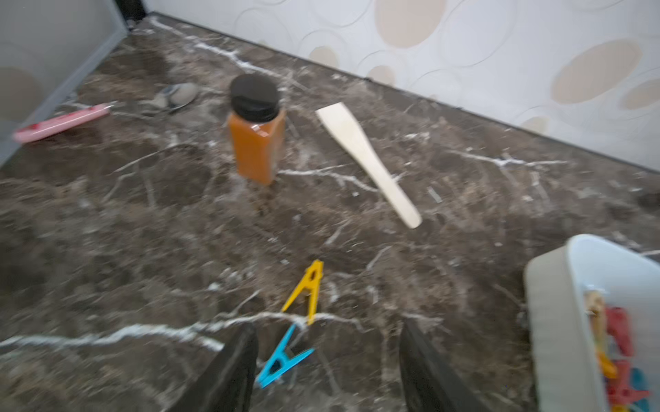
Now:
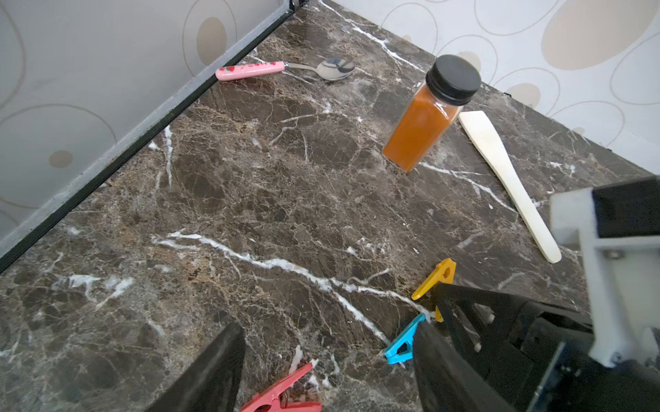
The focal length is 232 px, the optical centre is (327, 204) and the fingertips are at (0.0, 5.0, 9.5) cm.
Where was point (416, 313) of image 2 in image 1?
[289, 324]
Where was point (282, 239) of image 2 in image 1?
[130, 303]
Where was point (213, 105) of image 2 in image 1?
[21, 175]
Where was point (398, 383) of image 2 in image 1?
[277, 401]
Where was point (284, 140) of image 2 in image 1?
[122, 191]
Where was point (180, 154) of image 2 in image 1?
out of view
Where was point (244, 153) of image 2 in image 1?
[70, 220]
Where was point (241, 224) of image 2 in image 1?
[75, 304]
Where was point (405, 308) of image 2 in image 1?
[278, 324]
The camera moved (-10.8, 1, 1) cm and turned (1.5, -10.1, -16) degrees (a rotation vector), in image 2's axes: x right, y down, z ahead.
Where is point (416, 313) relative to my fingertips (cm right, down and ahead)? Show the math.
Match in image 1: (289, 324)
Lens distortion: small
Corrected for the turn = (289, 324) rotated by (-1.5, 10.1, 16) degrees = (298, 319)
Disparity in x = 298 - 416 = -118 px
Pixels from centre = 298 - 327 = -29 px
Depth = (focal length * move right - pixels from centre * move ahead) / disparity = (232 * (-10.8) - (-29) * 1) / (-118) = (-2505.6 - (-29)) / (-118) = -2476.6 / (-118) = 21.0 cm
Right of the camera ~ 8.2 cm
Down from the camera ~ 9.2 cm
From the fingertips = (right, down, depth) - fingertips = (8.2, 9.2, 21.0) - (0.0, 5.0, 9.5) = (8.2, 4.2, 11.5) cm
Between the fingers? no
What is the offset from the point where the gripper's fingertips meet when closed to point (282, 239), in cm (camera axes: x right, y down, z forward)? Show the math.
Match in image 1: (130, 303)
Lens distortion: small
Corrected for the turn = (130, 303) rotated by (-1.5, 10.1, 16) degrees = (173, 251)
Disparity in x = 173 - 282 = -109 px
Pixels from centre = 173 - 327 = -154 px
Depth = (focal length * move right - pixels from centre * move ahead) / disparity = (232 * (-10.8) - (-154) * 1) / (-109) = (-2505.6 - (-154)) / (-109) = -2351.6 / (-109) = 21.6 cm
Right of the camera ~ -4.2 cm
Down from the camera ~ 3.1 cm
From the fingertips = (right, down, depth) - fingertips = (-4.2, 3.1, 21.6) - (0.0, 5.0, 9.5) = (-4.2, -1.9, 12.1) cm
Between the fingers? no
